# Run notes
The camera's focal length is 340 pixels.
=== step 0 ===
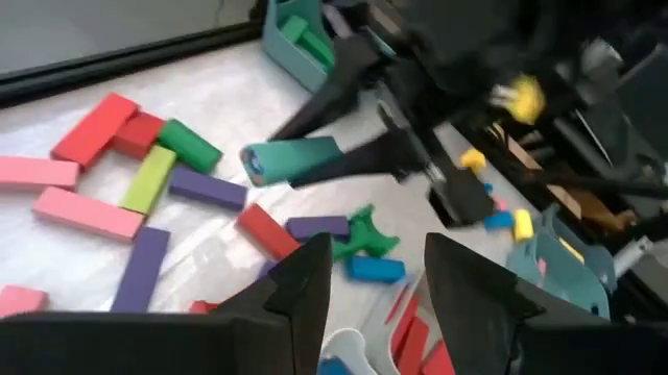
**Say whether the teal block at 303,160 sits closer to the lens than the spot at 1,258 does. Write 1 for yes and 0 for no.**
1

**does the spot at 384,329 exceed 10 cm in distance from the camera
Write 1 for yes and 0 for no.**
1

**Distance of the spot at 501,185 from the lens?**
65.7 cm.

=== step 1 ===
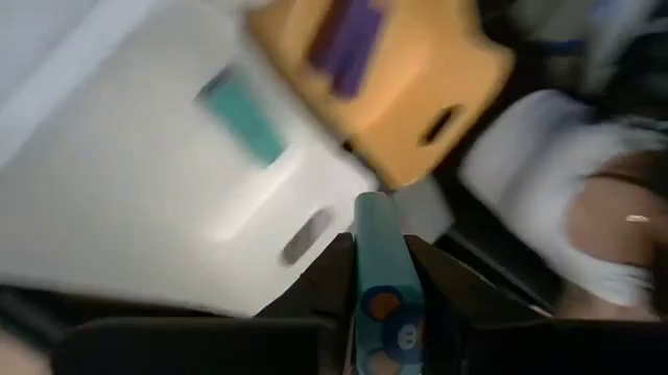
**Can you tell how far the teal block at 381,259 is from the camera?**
7.9 cm.

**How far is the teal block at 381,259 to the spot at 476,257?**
81.9 cm.

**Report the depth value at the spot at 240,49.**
22.0 cm.

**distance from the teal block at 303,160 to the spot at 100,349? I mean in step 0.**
17.5 cm.

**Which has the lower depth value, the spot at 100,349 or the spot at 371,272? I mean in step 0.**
The spot at 100,349.

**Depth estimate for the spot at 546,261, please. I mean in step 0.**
55.9 cm.

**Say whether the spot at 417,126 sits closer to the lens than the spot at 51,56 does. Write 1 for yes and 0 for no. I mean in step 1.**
0

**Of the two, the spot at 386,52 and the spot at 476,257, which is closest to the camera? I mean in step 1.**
The spot at 386,52.

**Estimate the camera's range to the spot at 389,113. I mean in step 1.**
32.9 cm.

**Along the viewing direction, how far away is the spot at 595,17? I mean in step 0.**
17.3 cm.

